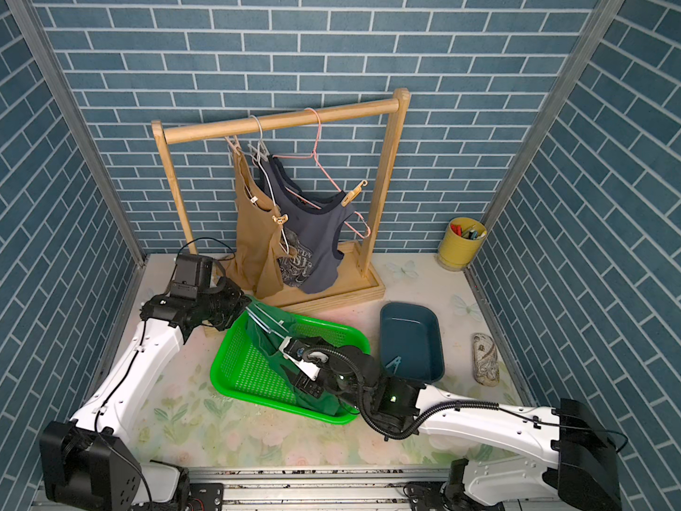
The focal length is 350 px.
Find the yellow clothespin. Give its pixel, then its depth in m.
(352, 195), 0.764 m
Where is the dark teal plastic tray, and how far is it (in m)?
(411, 338), 1.007 m
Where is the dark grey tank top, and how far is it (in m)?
(311, 259), 1.002 m
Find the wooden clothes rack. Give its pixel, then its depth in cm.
(367, 284), 115.6 cm
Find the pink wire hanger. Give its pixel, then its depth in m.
(294, 192), 0.916 m
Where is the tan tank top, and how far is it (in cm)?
(256, 258), 99.0 cm
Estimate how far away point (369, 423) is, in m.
0.551
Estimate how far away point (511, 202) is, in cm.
104.9
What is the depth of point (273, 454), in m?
0.819
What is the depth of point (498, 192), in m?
1.061
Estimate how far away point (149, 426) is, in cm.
86.0
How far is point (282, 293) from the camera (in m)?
1.102
